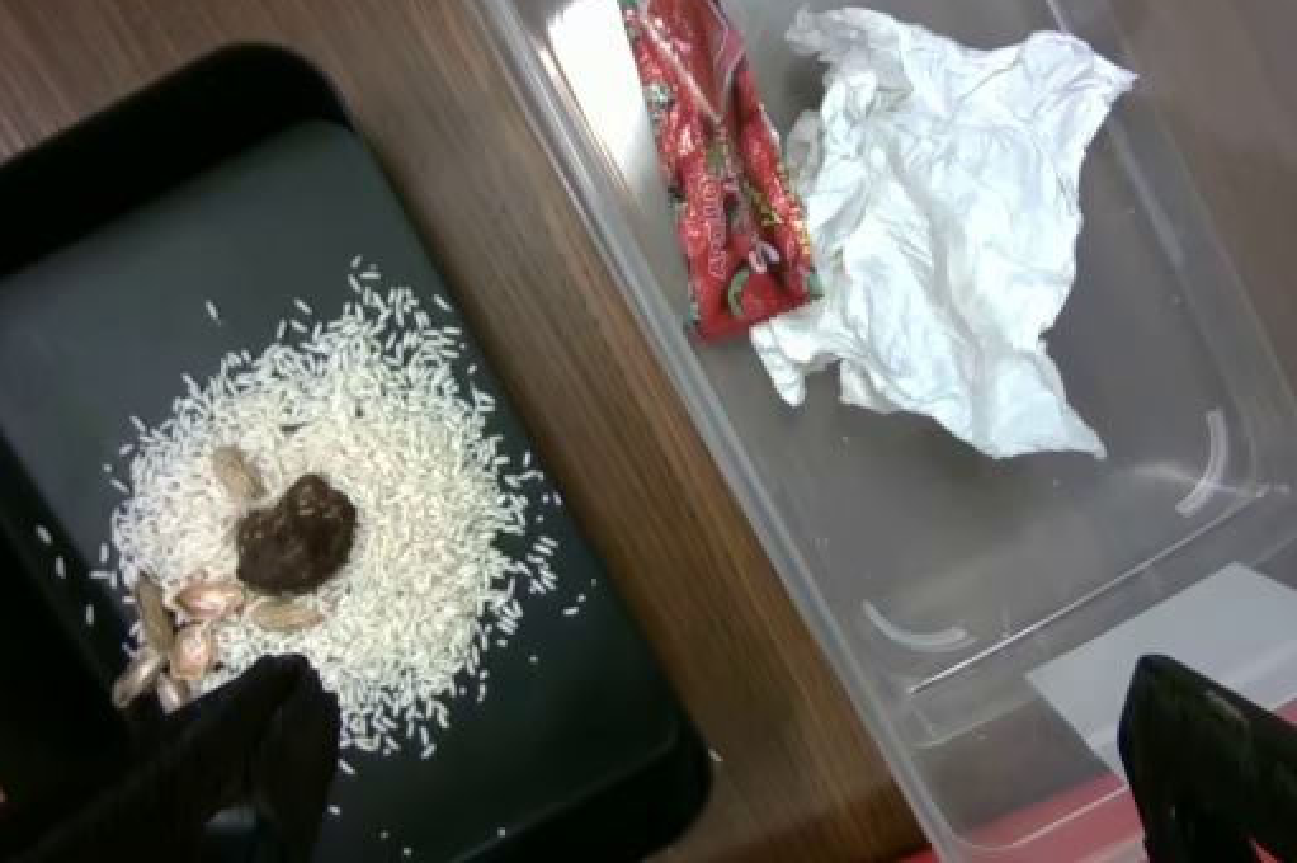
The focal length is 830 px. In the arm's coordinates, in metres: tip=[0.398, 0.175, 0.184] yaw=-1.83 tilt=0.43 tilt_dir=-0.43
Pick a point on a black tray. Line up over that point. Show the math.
Black tray: at (206, 199)
Going straight down, the gripper lands at: (686, 485)
Gap right in the picture ≈ -0.158 m
Gap up in the picture ≈ 0.094 m
Picture right, in the arm's axes = (cos(yaw), sin(yaw)) = (cos(-1.83), sin(-1.83)) = (-0.256, -0.967)
Picture up, in the arm's axes = (-sin(yaw), cos(yaw)) = (0.967, -0.256)
Move = gap right * picture right + gap up * picture up = -0.158 * (-0.256, -0.967) + 0.094 * (0.967, -0.256) = (0.131, 0.129) m
Goal = tip + move = (0.398, 0.175) + (0.131, 0.129) = (0.529, 0.304) m
Length of the move = sqrt(0.131^2 + 0.129^2) = 0.184 m
Lined up before the move (within 0.02 m)? 0.184 >= 0.02, so no
